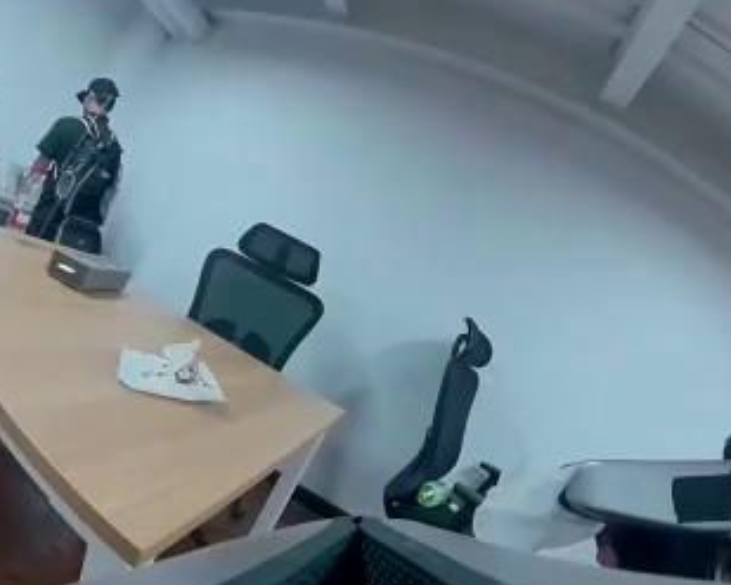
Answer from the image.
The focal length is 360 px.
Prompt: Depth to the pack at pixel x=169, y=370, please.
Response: 0.50 meters.

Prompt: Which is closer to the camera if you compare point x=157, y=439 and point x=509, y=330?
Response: Point x=157, y=439.

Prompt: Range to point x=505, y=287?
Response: 1.73 meters.

